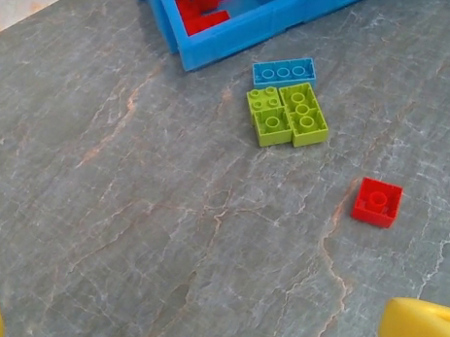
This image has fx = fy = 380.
1. In the camera image, which way should you not move to go from the green brick at (x=307, y=121) toward the red lego at (x=376, y=207), right or left?
Left.
2. Suppose the image is cut down the middle and the two halves trade places. Would the green brick at (x=307, y=121) then sit in the left-hand half?
Yes.
3. If a grasp were aimed at the exact centre of this view, on which side of the gripper would the red lego at (x=376, y=207) be, right or left?
Right.
